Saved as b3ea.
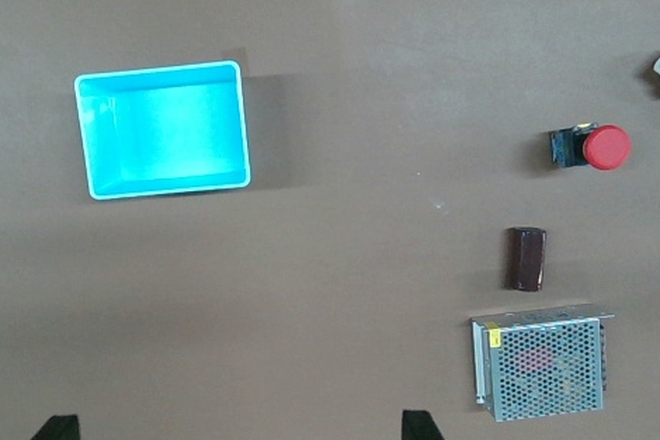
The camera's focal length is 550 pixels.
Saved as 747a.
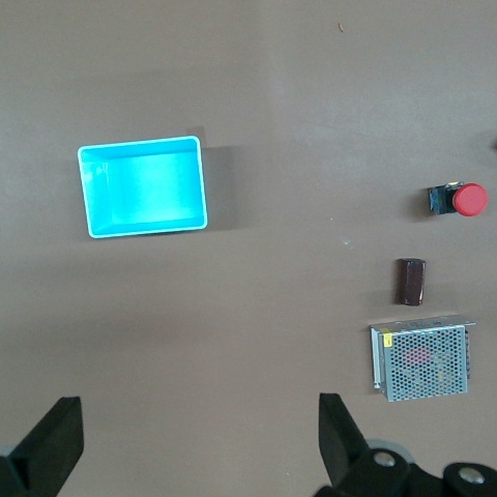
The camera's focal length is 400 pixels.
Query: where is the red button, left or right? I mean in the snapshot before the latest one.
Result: Right
